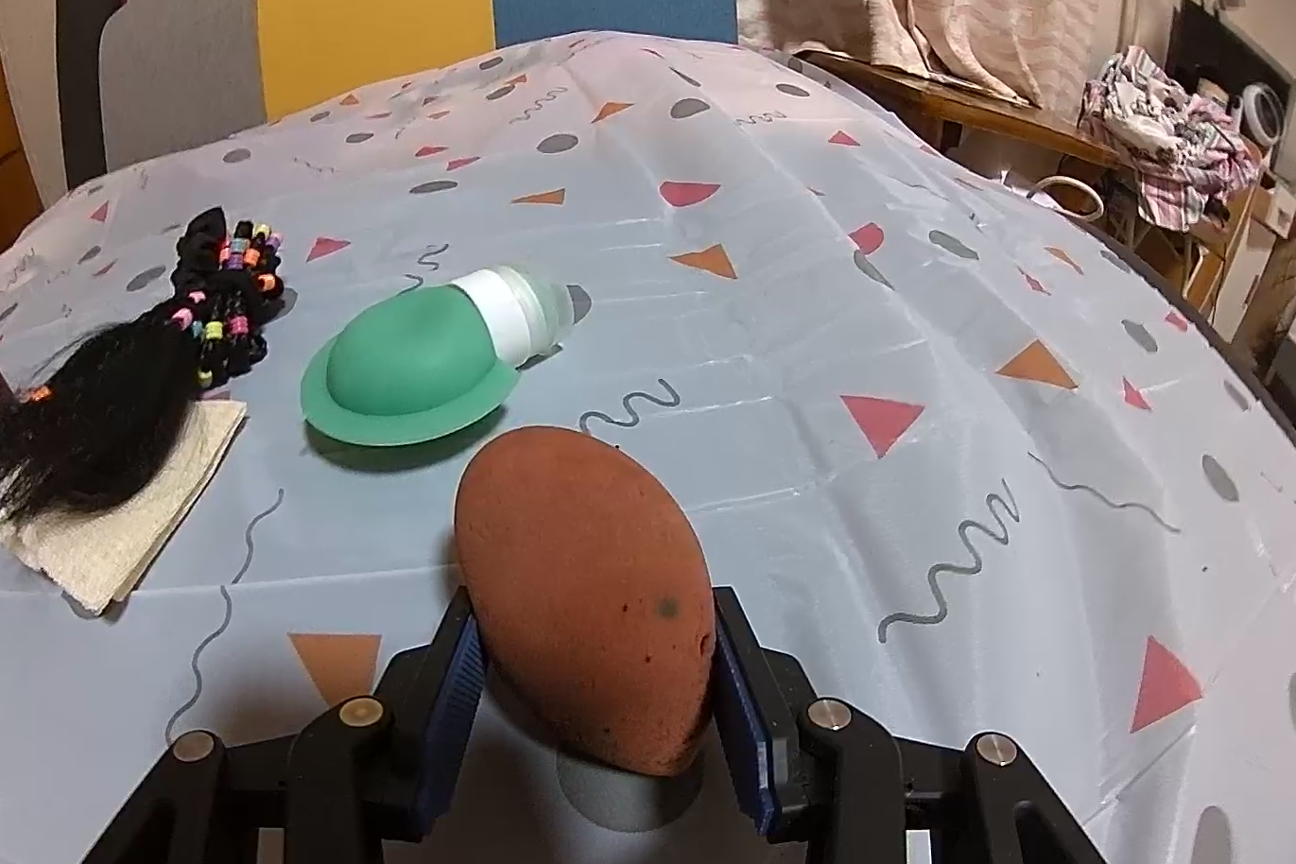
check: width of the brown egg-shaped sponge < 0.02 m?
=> No.
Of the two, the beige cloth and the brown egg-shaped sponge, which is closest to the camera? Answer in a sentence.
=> In the comparison between the beige cloth and the brown egg-shaped sponge, the closer to the camera is the brown egg-shaped sponge.
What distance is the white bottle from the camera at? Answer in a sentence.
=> The white bottle sits 0.178 m from the camera.
